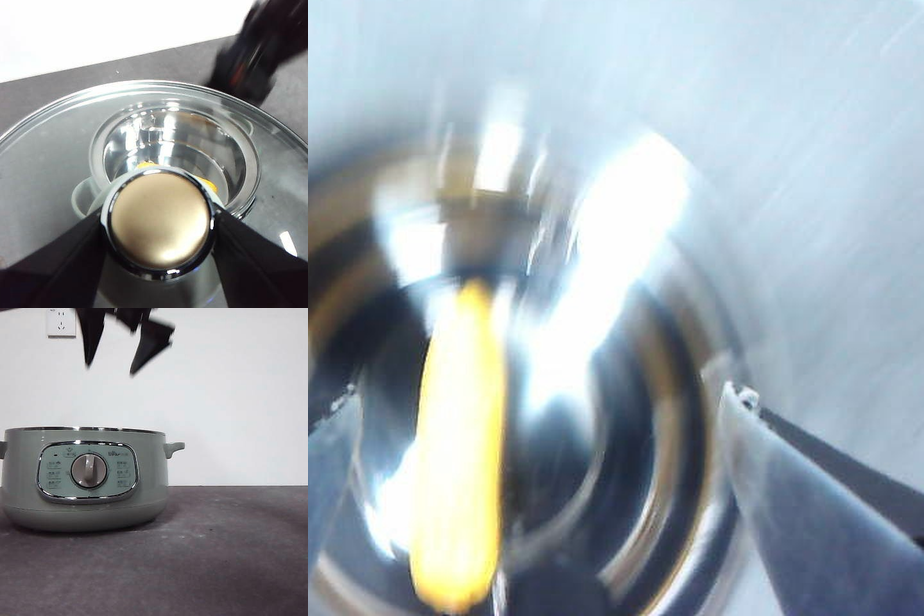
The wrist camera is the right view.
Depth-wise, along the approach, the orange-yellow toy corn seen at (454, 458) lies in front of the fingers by 11.0 cm.
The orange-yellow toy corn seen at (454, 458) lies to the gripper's left.
